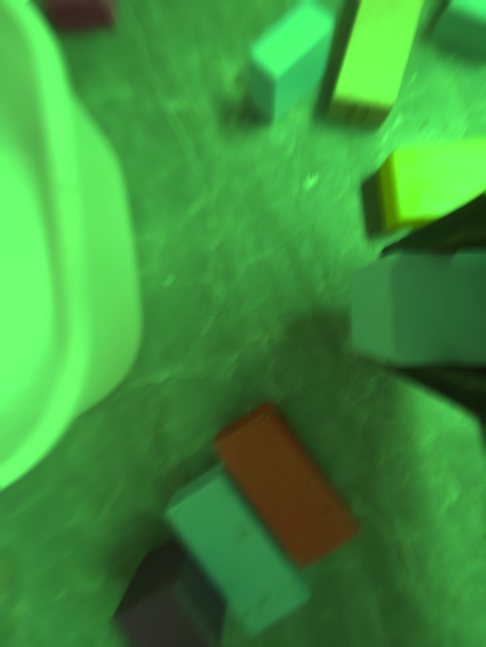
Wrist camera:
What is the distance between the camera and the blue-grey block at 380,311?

About 8.1 centimeters

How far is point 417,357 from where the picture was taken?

About 7.5 centimeters

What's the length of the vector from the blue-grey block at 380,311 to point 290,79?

About 10.5 centimeters

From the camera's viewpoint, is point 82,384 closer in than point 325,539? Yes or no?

Yes

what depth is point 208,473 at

About 13.2 centimeters

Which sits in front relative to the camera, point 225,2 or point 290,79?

Point 290,79

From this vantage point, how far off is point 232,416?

About 13.7 centimeters

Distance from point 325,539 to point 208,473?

About 5.2 centimeters

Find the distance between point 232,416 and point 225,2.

About 20.7 centimeters

